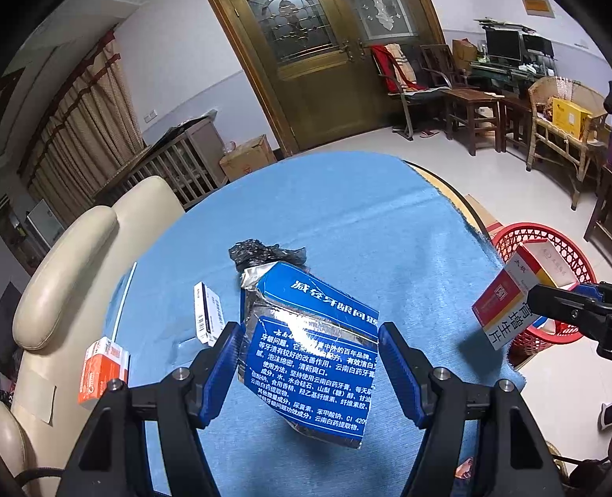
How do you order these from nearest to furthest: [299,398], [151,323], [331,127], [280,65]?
[299,398], [151,323], [280,65], [331,127]

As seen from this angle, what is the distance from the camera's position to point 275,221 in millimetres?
487

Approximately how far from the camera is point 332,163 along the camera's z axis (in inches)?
23.62

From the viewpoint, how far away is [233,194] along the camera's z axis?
69.0 cm

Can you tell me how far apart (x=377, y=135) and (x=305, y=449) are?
8.632ft

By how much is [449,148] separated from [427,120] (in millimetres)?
816

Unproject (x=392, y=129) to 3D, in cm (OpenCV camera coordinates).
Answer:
(93.6, -131.7, 228.9)

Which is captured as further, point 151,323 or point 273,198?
point 273,198

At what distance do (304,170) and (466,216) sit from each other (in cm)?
43.5

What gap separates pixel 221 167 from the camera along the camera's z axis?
216.7 cm

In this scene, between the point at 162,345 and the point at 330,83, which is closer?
the point at 162,345

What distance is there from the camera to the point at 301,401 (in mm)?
92

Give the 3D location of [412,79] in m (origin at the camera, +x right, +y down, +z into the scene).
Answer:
(1.065, -1.738, 1.822)

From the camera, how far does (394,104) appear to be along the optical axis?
2200 mm

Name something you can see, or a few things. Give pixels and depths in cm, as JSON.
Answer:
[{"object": "crumpled blue toothpaste box", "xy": [308, 347], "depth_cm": 10.6}]

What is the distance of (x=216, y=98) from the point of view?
2052mm

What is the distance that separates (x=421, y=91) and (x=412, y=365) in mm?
2266

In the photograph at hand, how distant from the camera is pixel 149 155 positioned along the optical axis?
1746mm
